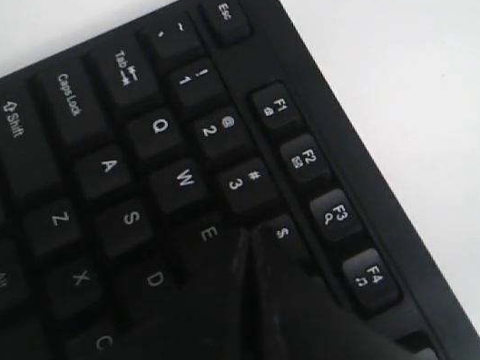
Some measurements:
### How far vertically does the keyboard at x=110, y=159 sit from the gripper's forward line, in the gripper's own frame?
Estimate: 26 millimetres up.

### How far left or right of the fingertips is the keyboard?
Maybe 42 millimetres left.

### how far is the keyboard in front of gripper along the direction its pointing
28 millimetres along the approach axis.

